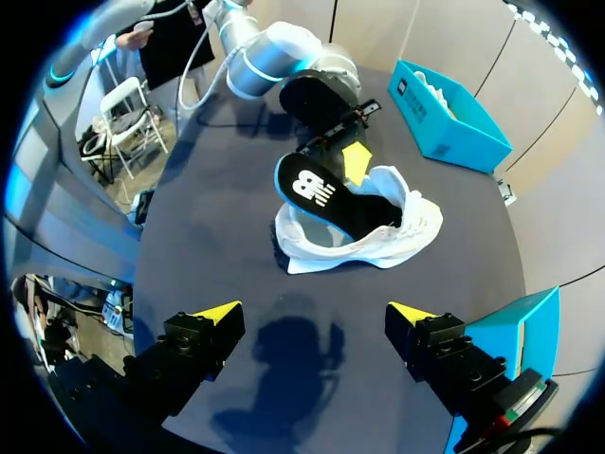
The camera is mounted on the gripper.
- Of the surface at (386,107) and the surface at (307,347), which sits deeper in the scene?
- the surface at (386,107)
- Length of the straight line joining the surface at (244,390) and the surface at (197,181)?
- 40.0 cm
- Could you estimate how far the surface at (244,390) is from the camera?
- 22.4 cm
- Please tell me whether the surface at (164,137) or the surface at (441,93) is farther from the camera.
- the surface at (164,137)
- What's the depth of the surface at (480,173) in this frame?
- 41.7 cm
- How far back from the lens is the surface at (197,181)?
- 37.2 cm
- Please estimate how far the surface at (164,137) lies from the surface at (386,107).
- 201.7 cm
